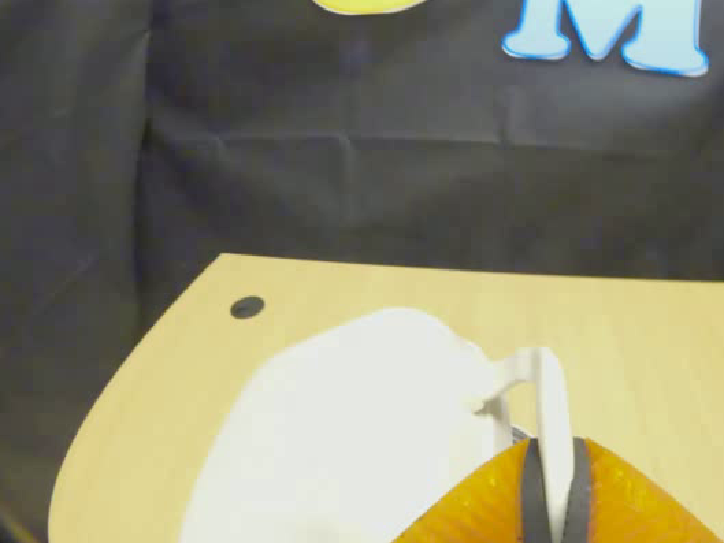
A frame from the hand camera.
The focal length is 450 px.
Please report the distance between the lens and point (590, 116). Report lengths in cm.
71.9
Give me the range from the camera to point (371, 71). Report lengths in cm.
83.9
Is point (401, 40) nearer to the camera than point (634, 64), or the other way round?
point (634, 64)
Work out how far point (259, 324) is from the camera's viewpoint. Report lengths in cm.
67.2
